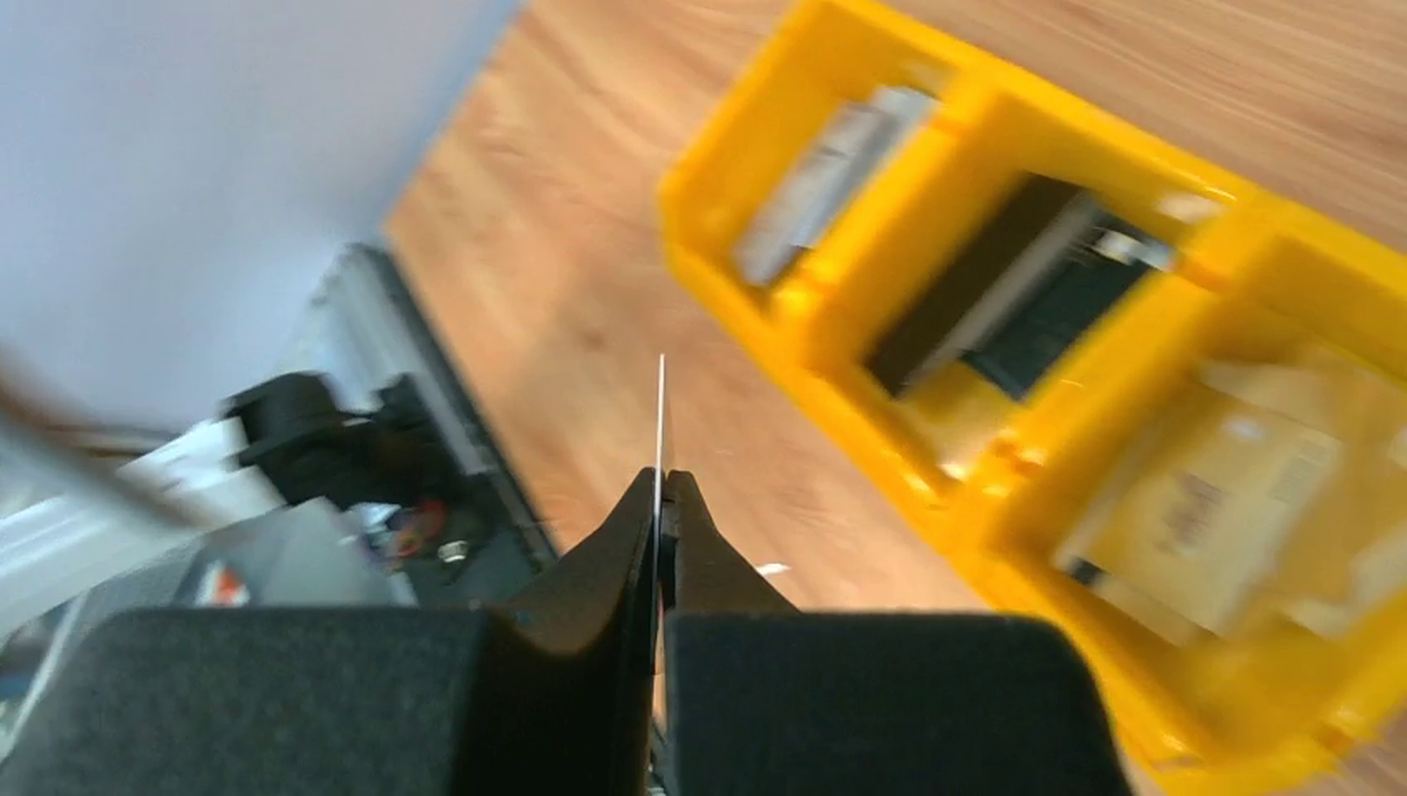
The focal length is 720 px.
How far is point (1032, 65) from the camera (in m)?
0.371
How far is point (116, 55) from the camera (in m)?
0.558
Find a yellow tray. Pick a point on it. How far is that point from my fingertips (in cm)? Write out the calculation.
Where the fingertips would meet: pixel (668, 488), depth ≈ 14.9 cm
Yellow tray: pixel (1243, 717), depth ≈ 25.0 cm
Ahead = object depth - fingertip depth = 25.0 - 14.9 = 10.1 cm
Right of the fingertips ≈ 19.9 cm
Down from the fingertips ≈ 9.5 cm
Distance = √(ahead² + right² + down²) = √(10.1² + 19.9² + 9.5²) = 24.3 cm
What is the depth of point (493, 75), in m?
0.664
